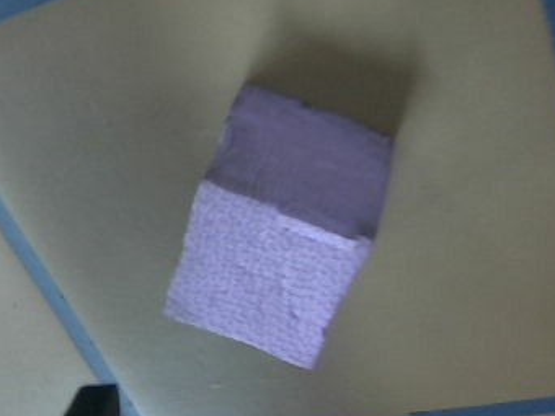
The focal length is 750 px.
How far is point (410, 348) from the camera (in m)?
0.31
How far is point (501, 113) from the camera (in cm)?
25.6
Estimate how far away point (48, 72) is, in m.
0.28
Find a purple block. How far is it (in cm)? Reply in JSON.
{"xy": [288, 206], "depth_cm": 22.1}
